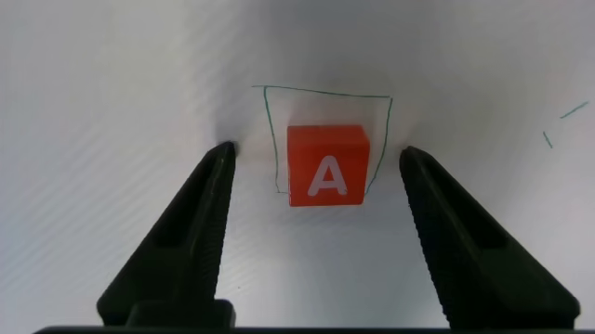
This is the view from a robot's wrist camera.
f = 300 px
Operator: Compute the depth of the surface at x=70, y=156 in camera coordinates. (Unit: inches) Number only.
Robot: 4.9
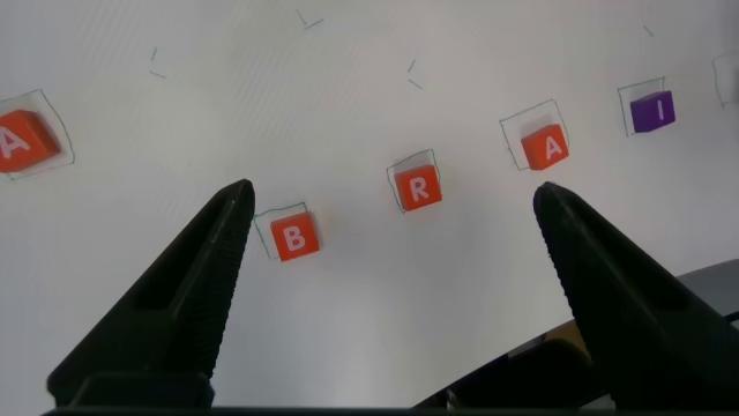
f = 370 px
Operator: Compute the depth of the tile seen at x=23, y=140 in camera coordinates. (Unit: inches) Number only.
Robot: 9.0
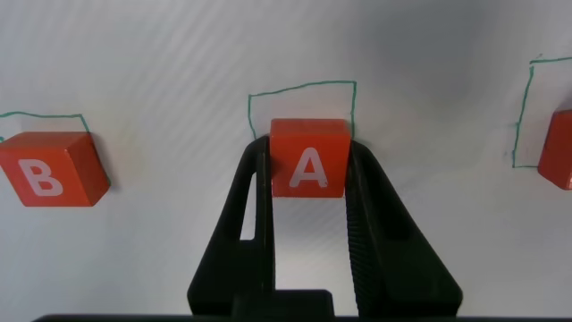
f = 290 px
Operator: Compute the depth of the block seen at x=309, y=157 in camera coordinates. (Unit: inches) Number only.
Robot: 4.3
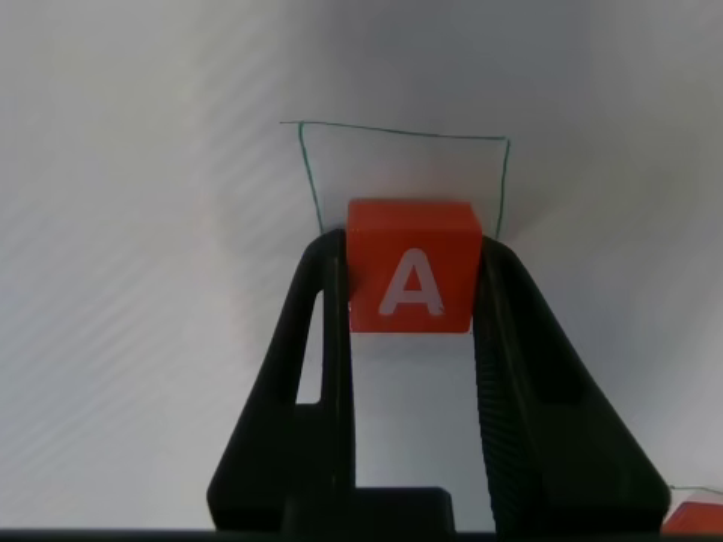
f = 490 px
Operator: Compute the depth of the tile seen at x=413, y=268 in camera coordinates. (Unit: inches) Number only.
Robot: 4.3
